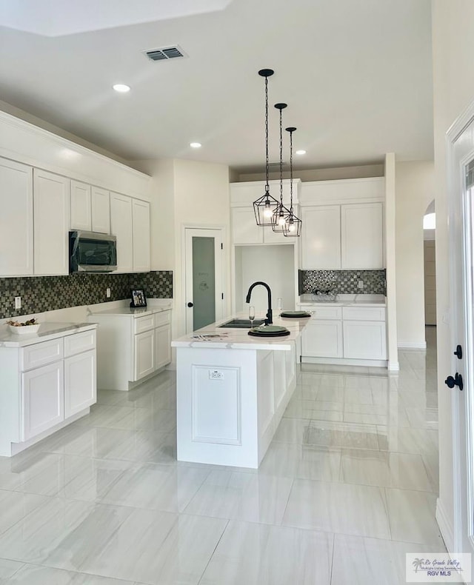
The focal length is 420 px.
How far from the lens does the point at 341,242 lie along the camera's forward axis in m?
6.21

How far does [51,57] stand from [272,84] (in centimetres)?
176

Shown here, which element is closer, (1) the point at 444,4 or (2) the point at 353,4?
(1) the point at 444,4

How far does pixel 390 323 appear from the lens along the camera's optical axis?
225 inches

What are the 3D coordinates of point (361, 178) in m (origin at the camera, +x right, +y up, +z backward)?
(1.90, 1.75, -6.37)

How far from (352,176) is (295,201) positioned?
3.69ft

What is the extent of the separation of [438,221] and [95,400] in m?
3.51

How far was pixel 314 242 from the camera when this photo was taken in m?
6.31

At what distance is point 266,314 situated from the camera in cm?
423

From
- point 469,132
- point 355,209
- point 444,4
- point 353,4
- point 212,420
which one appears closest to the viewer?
point 469,132

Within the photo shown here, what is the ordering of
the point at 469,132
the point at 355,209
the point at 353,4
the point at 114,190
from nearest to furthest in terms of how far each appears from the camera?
1. the point at 469,132
2. the point at 353,4
3. the point at 114,190
4. the point at 355,209

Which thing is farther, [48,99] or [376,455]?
[48,99]

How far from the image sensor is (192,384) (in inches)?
122

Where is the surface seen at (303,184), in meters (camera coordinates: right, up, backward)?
(0.99, 1.63, -6.26)

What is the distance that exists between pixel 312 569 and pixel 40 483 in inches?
74.2

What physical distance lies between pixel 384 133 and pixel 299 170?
6.25ft

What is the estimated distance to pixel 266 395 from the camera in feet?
10.8

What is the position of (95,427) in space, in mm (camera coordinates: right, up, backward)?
(-1293, -1238, -3820)

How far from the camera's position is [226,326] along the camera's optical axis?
3855 mm

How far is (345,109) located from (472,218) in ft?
9.60

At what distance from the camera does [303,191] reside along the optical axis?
247 inches

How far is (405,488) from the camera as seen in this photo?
8.81 feet

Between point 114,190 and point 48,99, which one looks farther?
point 114,190
